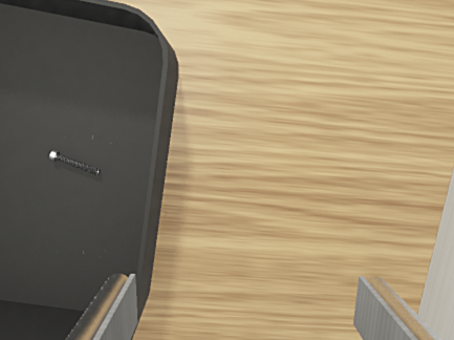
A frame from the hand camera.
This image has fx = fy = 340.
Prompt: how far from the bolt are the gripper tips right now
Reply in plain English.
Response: The bolt sits 13.5 cm from the gripper's fingertips.

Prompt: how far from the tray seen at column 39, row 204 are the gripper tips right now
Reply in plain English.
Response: The tray sits 15.2 cm from the gripper's fingertips.

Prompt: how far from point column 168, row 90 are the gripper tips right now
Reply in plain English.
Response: Point column 168, row 90 sits 10.5 cm from the gripper's fingertips.

